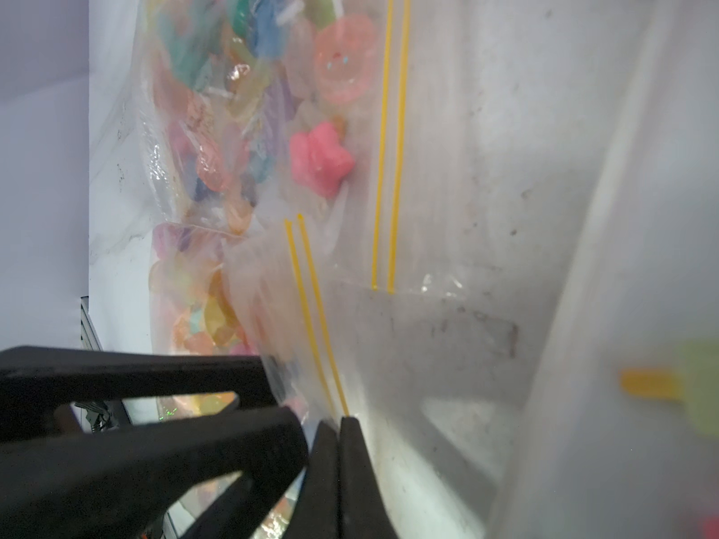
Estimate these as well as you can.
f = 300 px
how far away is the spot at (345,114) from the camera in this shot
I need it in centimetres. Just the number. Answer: 9.6
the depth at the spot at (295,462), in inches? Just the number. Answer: 2.9
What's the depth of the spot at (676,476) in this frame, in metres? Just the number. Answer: 0.063
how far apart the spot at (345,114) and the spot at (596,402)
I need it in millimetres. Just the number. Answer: 94
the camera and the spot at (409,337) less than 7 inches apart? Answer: yes
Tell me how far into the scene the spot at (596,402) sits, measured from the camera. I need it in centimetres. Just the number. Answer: 6.8
